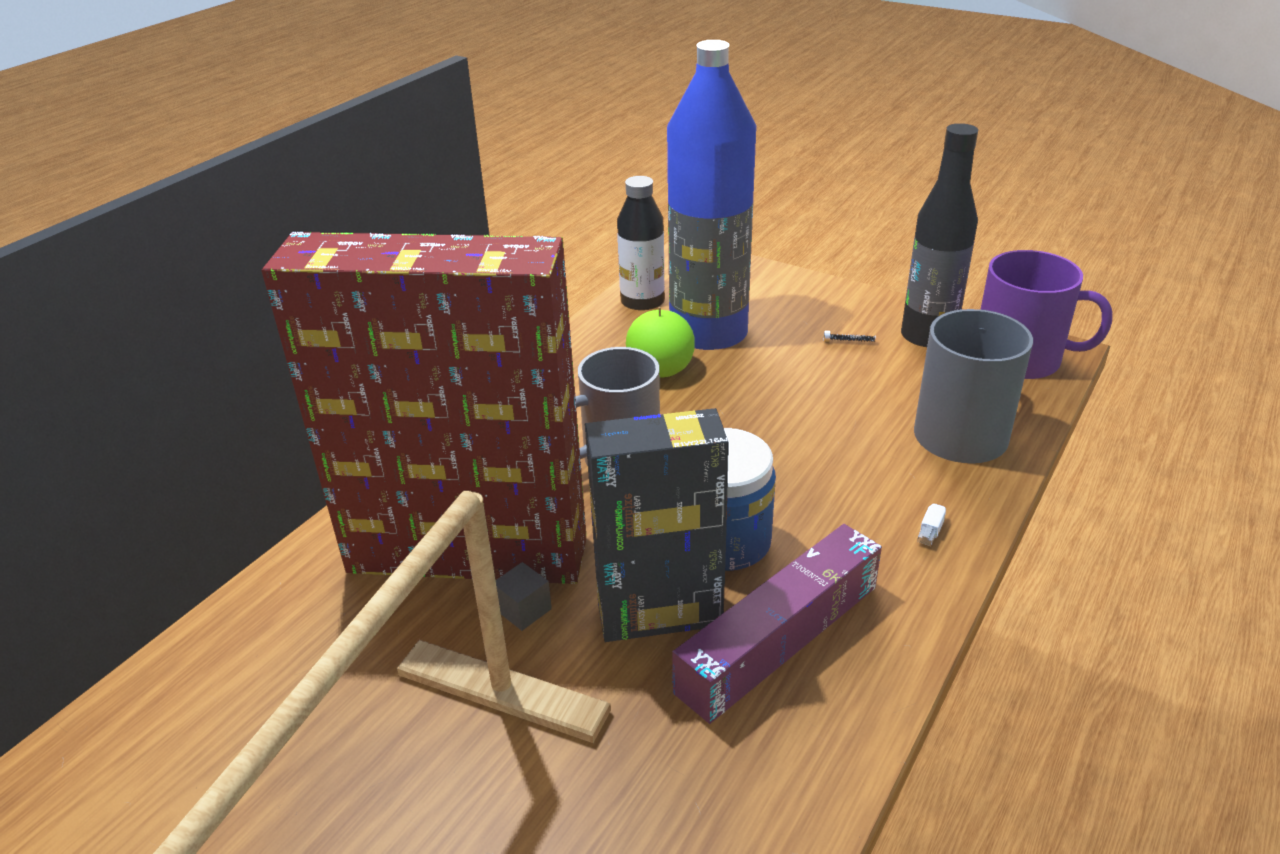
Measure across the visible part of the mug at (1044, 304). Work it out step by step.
True span ≈ 12.0 cm
Opposite edges: (1010, 251), (1073, 350)
Span in pixels = √((1073 - 1010)² + (350 - 251)²) = 117 px
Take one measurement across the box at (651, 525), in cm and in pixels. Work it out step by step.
True span ≈ 9.5 cm
Opposite edges: (593, 530), (726, 520)
Span in pixels = √((726 - 593)² + (530 - 520)²) = 133 px
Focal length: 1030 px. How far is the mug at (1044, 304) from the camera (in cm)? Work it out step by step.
Depth = focal length × true span / span in pixels = 1030 × 12.0 / 117 = 105.6 cm
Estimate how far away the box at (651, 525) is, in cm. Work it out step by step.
Depth = focal length × true span / span in pixels = 1030 × 9.5 / 133 = 73.6 cm
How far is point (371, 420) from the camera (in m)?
0.75
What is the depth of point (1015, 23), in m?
4.77
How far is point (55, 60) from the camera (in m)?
4.71
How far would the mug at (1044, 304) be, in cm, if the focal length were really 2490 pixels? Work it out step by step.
Depth = focal length × true span / span in pixels = 2490 × 12.0 / 117 = 255.4 cm
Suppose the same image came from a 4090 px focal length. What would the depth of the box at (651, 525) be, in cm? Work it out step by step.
Depth = focal length × true span / span in pixels = 4090 × 9.5 / 133 = 292.1 cm
